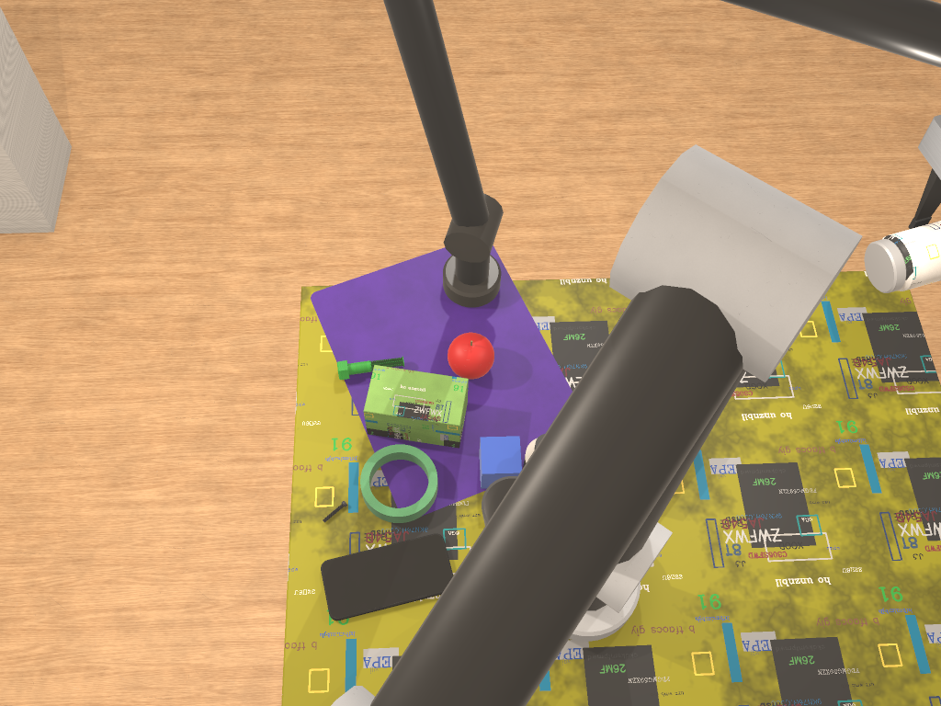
- estimated 3D distance, the bolt near <365, 367> to pixel <106, 107> (meters): 1.82
- sensor-to-block near <499, 459> distance (meters): 1.20
- point-to-point distance the block near <499, 459>–pixel <274, 529> (meters): 1.06
- farther one between the bolt near <365, 367> and the jar near <905, 259>: bolt
- d(pixel <376, 548>, the jar near <905, 259>) (meters): 0.70
